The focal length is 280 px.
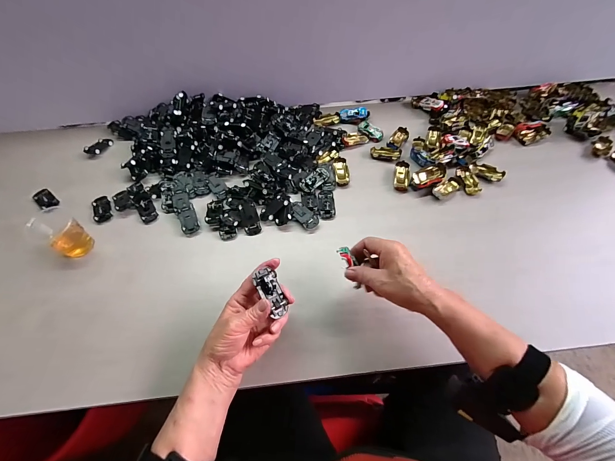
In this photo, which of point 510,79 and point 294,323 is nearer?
point 294,323

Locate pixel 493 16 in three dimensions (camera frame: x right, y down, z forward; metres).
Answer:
(0.631, -0.730, 0.948)

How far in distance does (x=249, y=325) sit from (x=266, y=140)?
0.397 m

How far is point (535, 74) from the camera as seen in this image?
93.3cm

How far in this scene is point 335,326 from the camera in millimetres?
436

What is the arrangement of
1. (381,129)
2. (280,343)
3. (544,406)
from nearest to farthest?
1. (544,406)
2. (280,343)
3. (381,129)

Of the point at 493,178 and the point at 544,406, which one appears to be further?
the point at 493,178

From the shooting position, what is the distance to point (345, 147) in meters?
0.600

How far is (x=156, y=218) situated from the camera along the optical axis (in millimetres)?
522

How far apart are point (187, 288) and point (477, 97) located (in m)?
0.758

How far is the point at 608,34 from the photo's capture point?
2.579ft

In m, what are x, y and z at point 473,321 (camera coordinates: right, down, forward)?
(0.173, 0.095, 0.290)

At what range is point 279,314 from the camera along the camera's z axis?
34.9 cm

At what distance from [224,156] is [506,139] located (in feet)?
1.968

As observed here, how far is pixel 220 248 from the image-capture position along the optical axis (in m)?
0.489

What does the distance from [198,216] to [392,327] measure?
0.383 m

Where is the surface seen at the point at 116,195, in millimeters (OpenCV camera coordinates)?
(-372, -68, 543)

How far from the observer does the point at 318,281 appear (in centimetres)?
46.0

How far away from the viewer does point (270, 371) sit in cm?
40.5

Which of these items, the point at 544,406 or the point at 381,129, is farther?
the point at 381,129

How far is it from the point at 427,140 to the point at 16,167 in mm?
888

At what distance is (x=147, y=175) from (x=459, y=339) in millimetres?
607

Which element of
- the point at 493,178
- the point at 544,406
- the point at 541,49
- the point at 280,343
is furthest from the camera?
the point at 541,49
